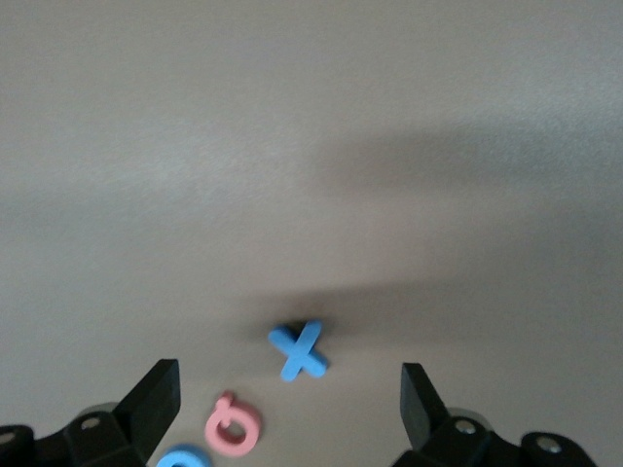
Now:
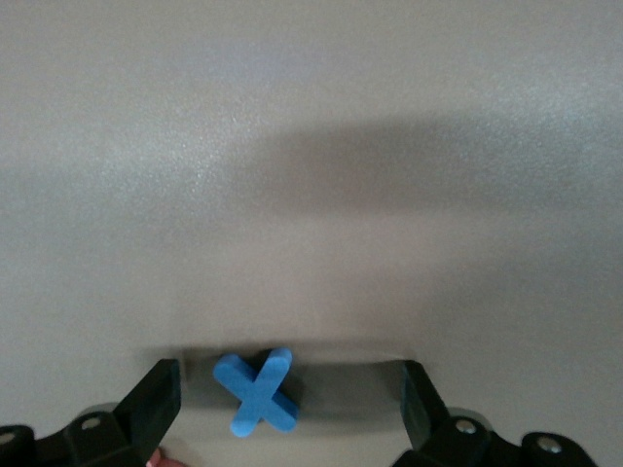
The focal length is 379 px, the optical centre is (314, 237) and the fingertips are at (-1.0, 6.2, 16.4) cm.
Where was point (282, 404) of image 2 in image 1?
[315, 358]
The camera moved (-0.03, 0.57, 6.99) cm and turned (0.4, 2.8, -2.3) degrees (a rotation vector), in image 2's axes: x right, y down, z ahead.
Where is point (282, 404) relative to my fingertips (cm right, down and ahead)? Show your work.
Same point in image 1: (315, 358)
Lens distortion: small
Without the rotation = (315, 358) rotated by (-0.4, -2.8, 2.3) degrees = (292, 361)
Shift in y = 361 - 404 = -43 px
Pixels from centre = 361 - 237 = 124 px
Depth = (focal length · move down - pixels from centre · move ahead) / shift = (379 · 0.57 - 124 · 6.99) / (-43) = (216.03 - 866.76) / (-43) = -650.73 / (-43) = 15.1 cm
Right of the camera = (x - centre x) · depth / focal length = (282 - 314) · 15.1 / 379 = -1.3 cm
Down from the camera = (y - centre y) · depth / focal length = (404 - 237) · 15.1 / 379 = 6.7 cm
Offset = (right, down, depth) - fingertips = (-1.3, 6.7, 15.1) - (-1.0, 6.2, 16.4) = (-0.3, 0.5, -1.3) cm
Between the fingers? yes
